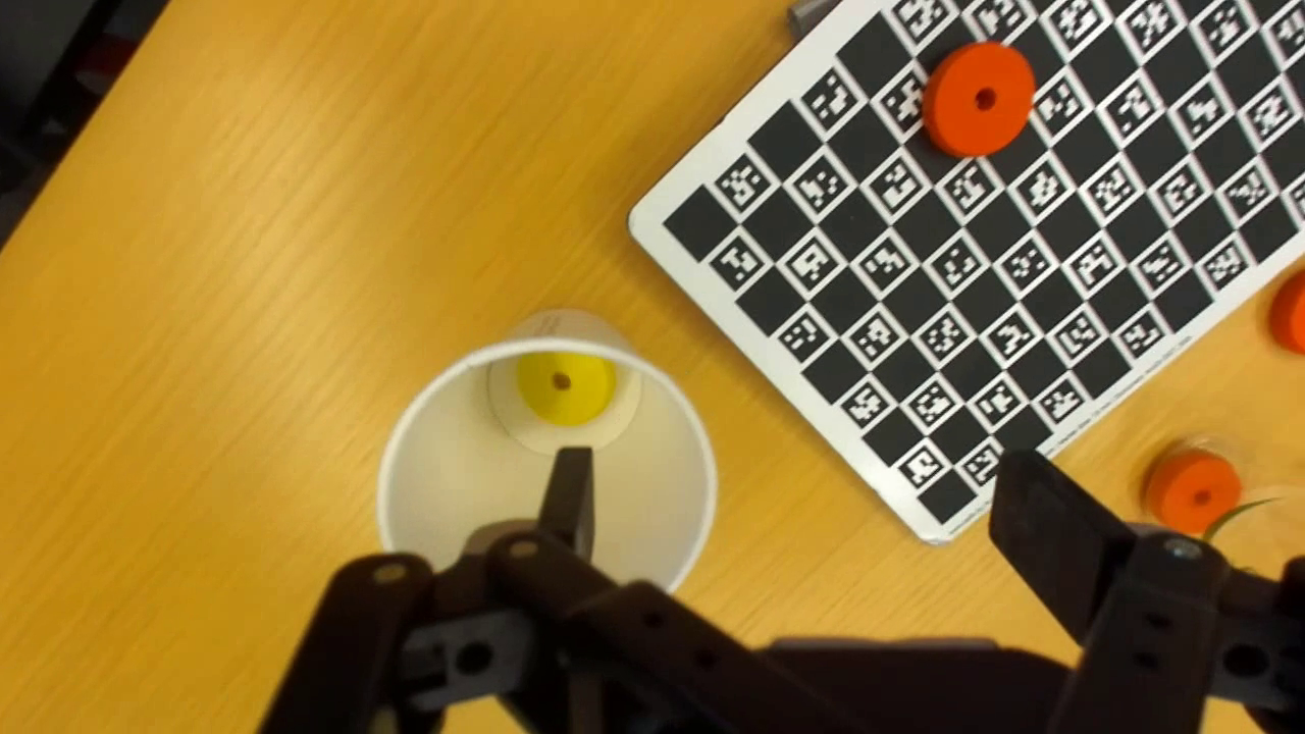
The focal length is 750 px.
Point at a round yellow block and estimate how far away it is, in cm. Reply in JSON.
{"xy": [571, 402], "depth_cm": 29.1}
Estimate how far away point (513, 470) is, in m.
0.273
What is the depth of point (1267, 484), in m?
0.339
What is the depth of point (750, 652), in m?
0.087
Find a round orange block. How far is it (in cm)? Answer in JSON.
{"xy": [1183, 488], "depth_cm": 32.1}
